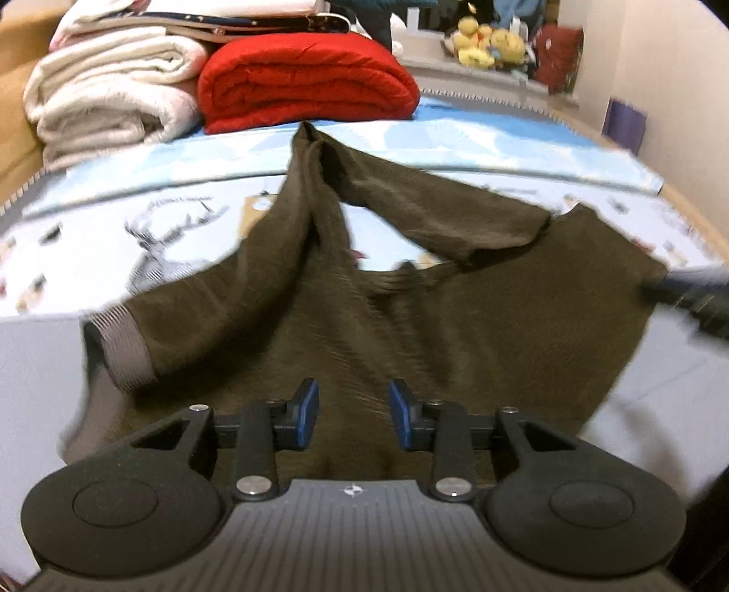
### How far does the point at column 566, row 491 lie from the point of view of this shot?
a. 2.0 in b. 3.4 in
a

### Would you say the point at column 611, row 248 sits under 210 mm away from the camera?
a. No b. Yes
a

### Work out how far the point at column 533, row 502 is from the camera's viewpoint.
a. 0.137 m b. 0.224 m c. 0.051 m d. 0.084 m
c

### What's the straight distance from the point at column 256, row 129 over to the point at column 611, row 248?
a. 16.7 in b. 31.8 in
b

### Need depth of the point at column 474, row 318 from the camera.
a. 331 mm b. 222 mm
a

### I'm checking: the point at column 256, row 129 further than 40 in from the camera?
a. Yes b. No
b

